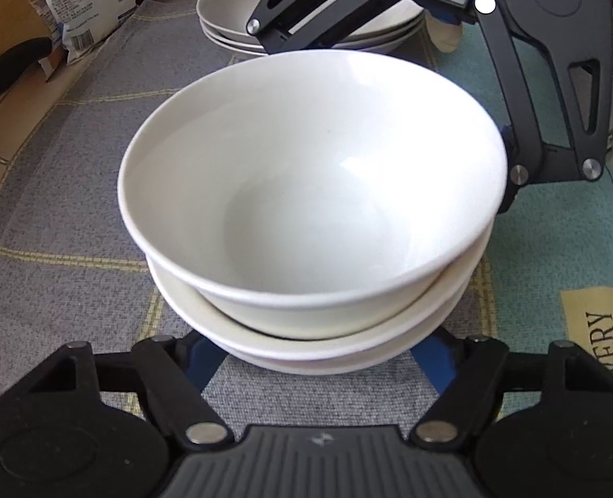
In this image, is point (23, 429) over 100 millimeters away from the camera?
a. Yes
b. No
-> b
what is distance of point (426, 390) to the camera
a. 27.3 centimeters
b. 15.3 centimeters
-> b
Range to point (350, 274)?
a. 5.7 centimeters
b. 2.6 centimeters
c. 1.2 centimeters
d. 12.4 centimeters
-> d
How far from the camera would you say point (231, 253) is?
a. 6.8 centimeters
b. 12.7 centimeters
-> b
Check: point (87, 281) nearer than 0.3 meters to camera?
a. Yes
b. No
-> a
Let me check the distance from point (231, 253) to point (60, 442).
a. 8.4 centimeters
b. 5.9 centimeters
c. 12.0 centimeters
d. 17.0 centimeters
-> a
